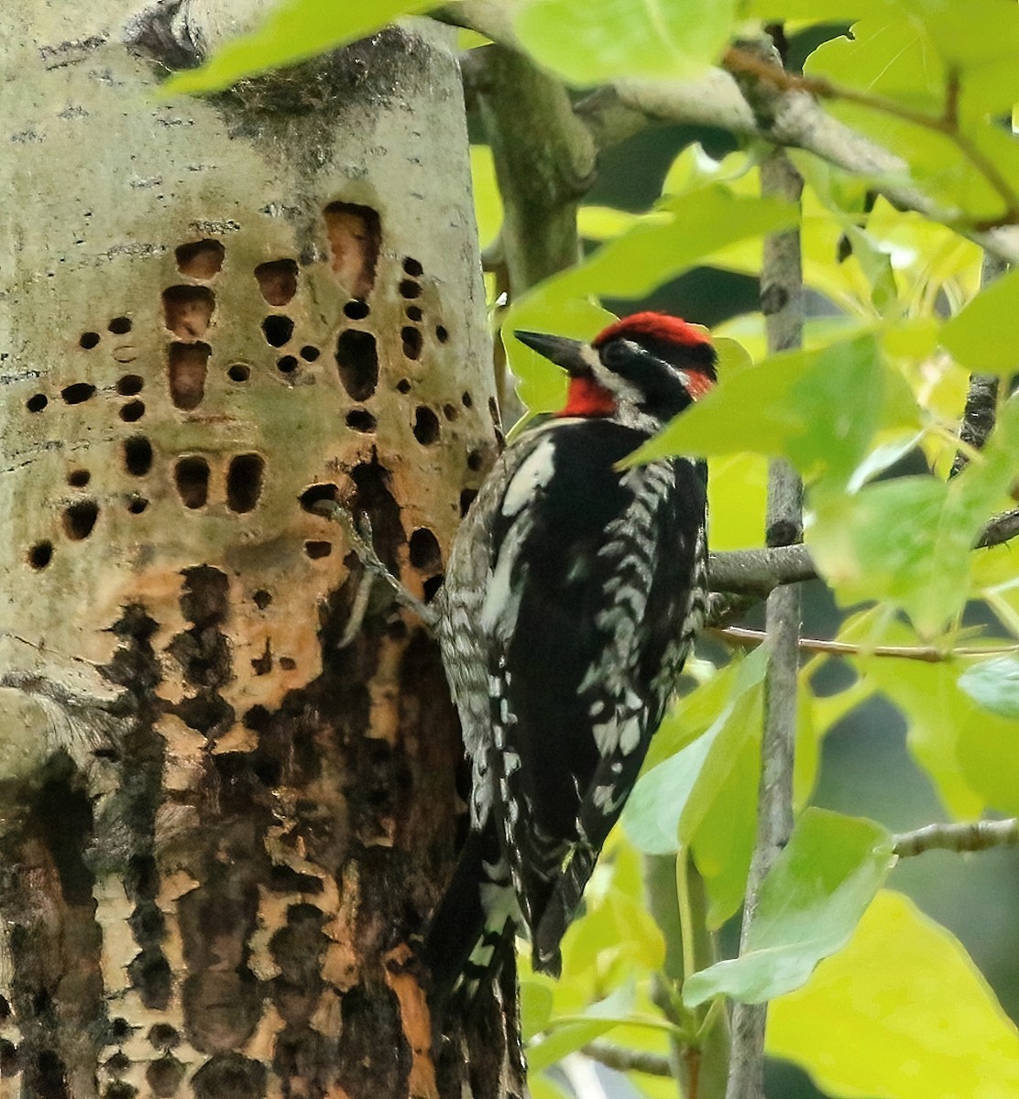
Prompt: What's the distance to the spot at pixel (34, 778) from the camera position? Tell me briefly.
Response: Depth: 20.0 inches.

Prompt: From the viewpoint of this shot, is the bird located at (565, 636) under 30 inches away?
Response: yep

Prompt: Is the gap between the camera and the spot at pixel (112, 837) smaller than 40 inches?
Response: yep

Prompt: please estimate depth for the spot at pixel (568, 247)
Tell me briefly.
Response: 25.9 inches from the camera.

Prompt: Looking at this photo, what's the depth of the spot at pixel (564, 691)? Answer in a sentence.
Response: It's roughly 24.8 inches from the lens.

